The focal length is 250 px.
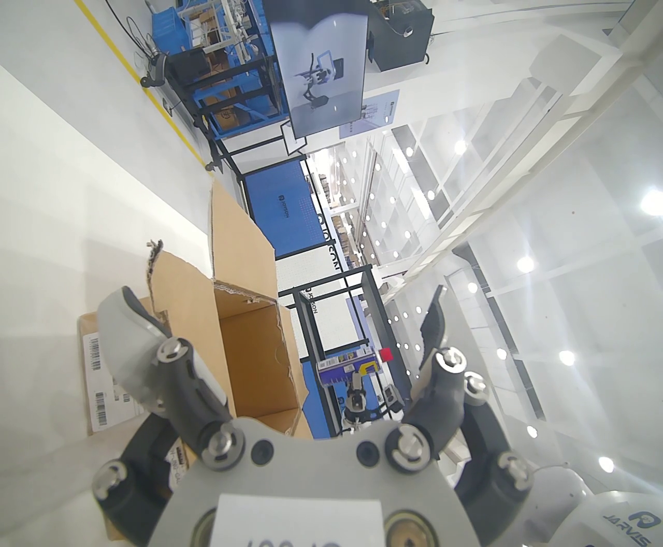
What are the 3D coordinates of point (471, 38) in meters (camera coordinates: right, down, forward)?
(1.966, -3.043, 2.879)

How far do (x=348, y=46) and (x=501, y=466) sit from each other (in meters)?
2.82

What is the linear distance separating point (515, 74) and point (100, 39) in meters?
4.89

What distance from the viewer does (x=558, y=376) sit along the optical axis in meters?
4.01

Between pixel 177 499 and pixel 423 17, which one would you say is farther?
pixel 423 17

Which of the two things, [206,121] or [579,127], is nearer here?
[206,121]

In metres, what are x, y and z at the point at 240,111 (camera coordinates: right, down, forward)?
(-0.901, -1.941, 2.824)

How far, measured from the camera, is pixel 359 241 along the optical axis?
18.790 feet

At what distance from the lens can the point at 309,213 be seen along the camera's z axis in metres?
3.43

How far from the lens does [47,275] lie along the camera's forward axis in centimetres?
23.3

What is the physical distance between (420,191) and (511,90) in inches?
84.70

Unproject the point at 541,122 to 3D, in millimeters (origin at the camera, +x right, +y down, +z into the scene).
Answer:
(3505, -2425, 3575)

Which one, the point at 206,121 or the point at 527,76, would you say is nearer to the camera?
the point at 206,121

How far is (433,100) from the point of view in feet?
11.28

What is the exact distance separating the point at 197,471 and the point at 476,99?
510.9 cm

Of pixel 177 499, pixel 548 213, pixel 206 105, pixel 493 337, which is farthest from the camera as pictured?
pixel 493 337

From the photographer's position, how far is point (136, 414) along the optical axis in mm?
243

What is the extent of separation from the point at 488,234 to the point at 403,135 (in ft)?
8.54

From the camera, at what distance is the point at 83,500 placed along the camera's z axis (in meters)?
0.19

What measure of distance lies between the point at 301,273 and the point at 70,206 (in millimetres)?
2961

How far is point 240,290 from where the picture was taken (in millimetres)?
337

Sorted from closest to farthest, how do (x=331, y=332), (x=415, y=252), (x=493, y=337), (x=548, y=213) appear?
1. (x=331, y=332)
2. (x=548, y=213)
3. (x=493, y=337)
4. (x=415, y=252)

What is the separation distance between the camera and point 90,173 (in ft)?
1.06
